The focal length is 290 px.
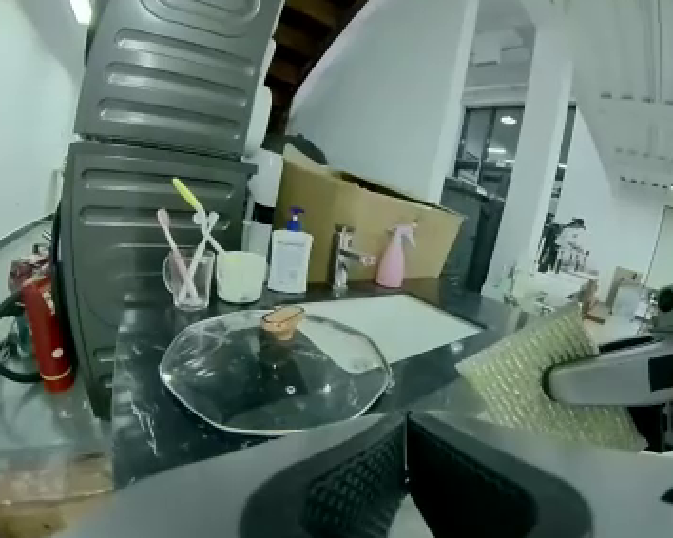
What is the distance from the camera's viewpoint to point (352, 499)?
0.07 m

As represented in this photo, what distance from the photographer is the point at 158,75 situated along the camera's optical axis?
649 mm

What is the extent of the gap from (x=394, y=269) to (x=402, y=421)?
0.81m

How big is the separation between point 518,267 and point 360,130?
128.1cm

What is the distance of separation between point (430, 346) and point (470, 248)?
153.0 centimetres

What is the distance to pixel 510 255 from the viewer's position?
5.651 ft

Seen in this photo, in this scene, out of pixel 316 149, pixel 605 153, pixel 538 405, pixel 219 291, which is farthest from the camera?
pixel 605 153

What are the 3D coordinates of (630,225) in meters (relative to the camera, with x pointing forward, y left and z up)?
(4.102, -6.134, 0.997)

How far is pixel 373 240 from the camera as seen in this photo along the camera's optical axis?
34.27 inches

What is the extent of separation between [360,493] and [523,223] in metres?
2.04

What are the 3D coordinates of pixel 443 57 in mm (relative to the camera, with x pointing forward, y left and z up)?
(1195, -496, 1084)

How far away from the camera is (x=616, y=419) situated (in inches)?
4.44

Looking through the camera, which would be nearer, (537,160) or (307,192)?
(307,192)

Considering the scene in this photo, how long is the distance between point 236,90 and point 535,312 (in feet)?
4.81

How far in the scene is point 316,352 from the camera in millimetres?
438

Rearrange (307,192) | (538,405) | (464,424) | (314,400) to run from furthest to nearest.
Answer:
(307,192) > (314,400) > (538,405) > (464,424)

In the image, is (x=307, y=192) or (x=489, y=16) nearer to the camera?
(x=307, y=192)

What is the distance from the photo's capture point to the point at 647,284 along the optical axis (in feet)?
12.51

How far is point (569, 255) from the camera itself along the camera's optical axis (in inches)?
184.00

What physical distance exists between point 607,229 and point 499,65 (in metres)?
4.21

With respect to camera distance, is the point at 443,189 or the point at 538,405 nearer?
the point at 538,405

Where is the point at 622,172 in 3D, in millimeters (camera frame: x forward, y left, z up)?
(3706, -5421, 1983)

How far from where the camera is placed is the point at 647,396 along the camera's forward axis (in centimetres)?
9.2
